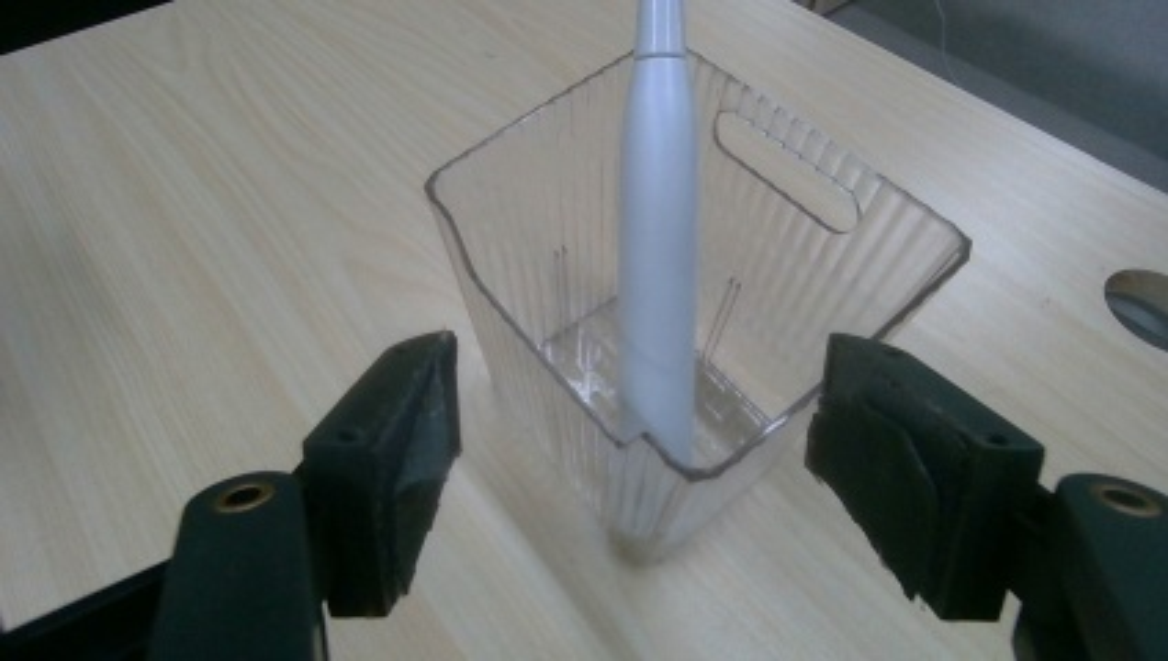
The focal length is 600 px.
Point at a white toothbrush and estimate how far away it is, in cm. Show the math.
Location: (657, 260)
Opposite edges: (621, 232), (698, 232)
Size in the image = 698 - 621 = 77 px
Real size ≈ 2.3 cm
Distance = focal length * real size / size in the image = 600 * 2.3 / 77 = 17.9 cm
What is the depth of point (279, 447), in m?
0.23
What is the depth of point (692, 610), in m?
0.20
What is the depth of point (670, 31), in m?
0.17
